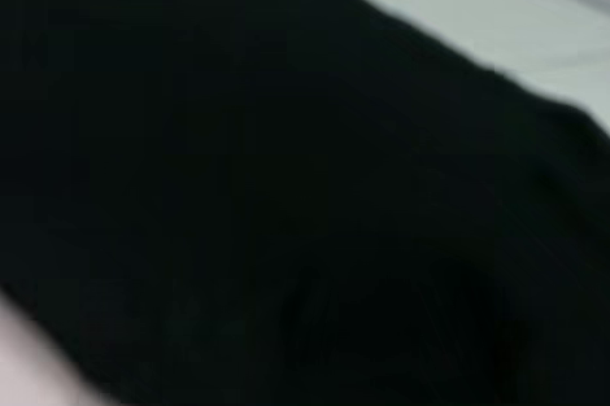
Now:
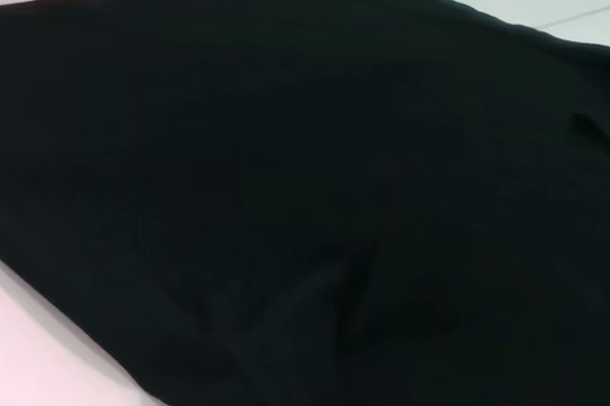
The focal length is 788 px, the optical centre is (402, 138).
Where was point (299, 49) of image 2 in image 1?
[269, 61]
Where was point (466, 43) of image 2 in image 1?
[437, 78]
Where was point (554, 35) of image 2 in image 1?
[525, 85]
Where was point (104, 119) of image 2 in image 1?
[59, 111]
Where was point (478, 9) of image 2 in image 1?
[453, 40]
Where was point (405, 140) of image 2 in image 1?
[369, 174]
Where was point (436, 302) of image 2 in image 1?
[388, 356]
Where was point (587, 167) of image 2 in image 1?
[546, 226]
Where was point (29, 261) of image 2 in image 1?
out of view
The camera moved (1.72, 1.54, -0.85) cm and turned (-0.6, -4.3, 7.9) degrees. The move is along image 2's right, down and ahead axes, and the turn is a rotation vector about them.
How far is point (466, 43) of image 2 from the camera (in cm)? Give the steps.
In image 1: (437, 78)
Lens distortion: small
Corrected for the turn = (437, 78) rotated by (0.6, 4.3, -7.9) degrees = (487, 61)
Disparity in x = 487 - 466 = 21 px
Pixels from centre = 487 - 402 = 85 px
Depth = (focal length * move right - pixels from centre * move ahead) / disparity = (788 * 1.72 - 85 * (-0.85)) / 21 = (1355.36 - (-72.25)) / 21 = 1427.61 / 21 = 68.0 cm
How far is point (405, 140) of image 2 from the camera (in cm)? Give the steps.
In image 1: (369, 174)
Lens distortion: small
Corrected for the turn = (369, 174) rotated by (0.6, 4.3, -7.9) degrees = (433, 166)
Disparity in x = 433 - 405 = 28 px
Pixels from centre = 433 - 402 = 31 px
Depth = (focal length * move right - pixels from centre * move ahead) / disparity = (788 * 1.72 - 31 * (-0.85)) / 28 = (1355.36 - (-26.35)) / 28 = 1381.71 / 28 = 49.3 cm
